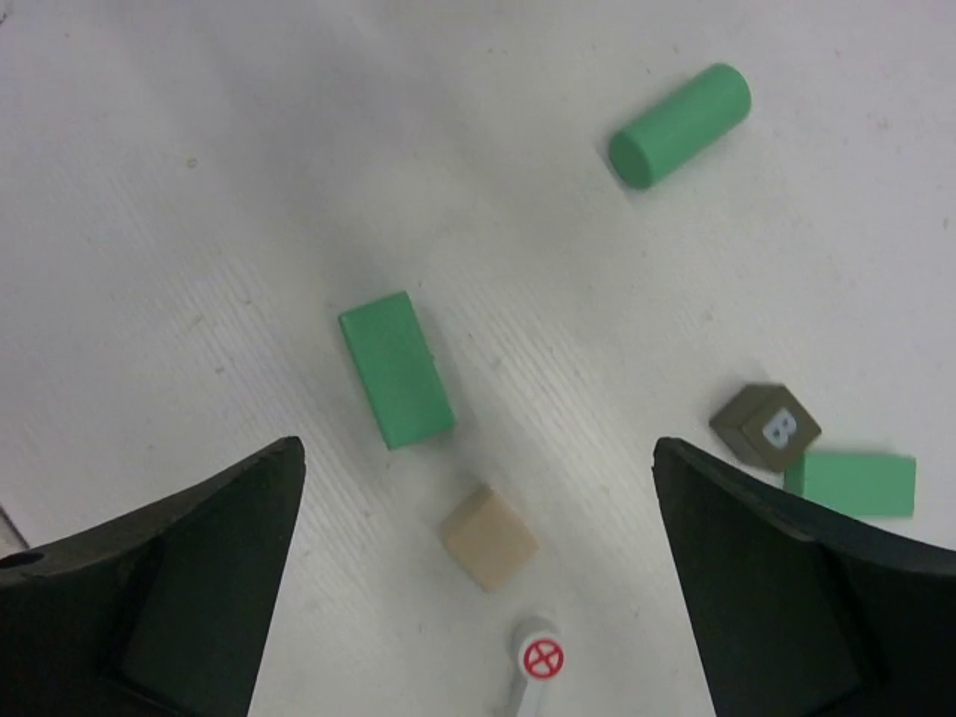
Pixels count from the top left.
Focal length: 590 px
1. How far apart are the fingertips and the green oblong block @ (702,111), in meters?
0.193
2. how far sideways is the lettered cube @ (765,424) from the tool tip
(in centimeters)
12.1 to the right
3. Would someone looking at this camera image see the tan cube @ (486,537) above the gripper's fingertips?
no
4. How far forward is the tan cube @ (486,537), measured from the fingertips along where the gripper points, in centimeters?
2.6
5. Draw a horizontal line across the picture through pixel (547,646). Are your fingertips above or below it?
above
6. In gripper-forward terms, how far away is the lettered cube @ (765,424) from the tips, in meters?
0.061
